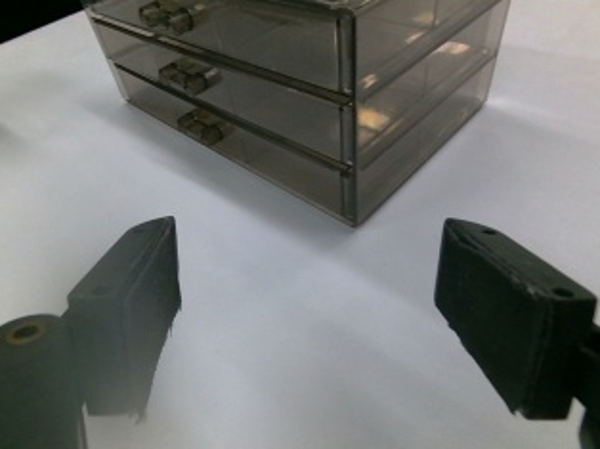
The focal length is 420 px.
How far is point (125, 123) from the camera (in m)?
0.32
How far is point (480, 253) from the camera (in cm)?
8.1
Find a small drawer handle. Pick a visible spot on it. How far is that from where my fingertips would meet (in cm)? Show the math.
Where the fingertips would meet: at (303, 243), depth ≈ 11.2 cm
Small drawer handle: at (193, 77), depth ≈ 22.7 cm
Forward = object depth − fingertip depth = 22.7 − 11.2 = 11.5 cm
Right of the fingertips ≈ -5.1 cm
Down from the fingertips ≈ -8.4 cm
Straight-line distance = √(forward² + right² + down²) = √(11.5² + (-5.1)² + (-8.4)²) = 15.1 cm
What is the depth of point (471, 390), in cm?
14.6
